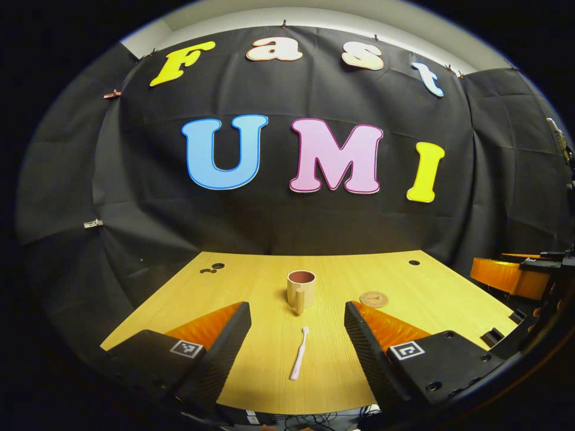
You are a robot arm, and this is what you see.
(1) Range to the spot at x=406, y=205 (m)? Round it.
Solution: Approximately 0.72 meters.
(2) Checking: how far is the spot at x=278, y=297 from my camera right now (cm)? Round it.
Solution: Approximately 51 centimeters.
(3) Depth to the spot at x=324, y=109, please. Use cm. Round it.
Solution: Approximately 60 centimeters.
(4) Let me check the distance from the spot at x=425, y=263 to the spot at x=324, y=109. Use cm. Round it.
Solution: Approximately 86 centimeters.
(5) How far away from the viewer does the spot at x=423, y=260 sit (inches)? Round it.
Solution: Approximately 28 inches.
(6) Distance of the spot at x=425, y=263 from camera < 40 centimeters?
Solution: No.
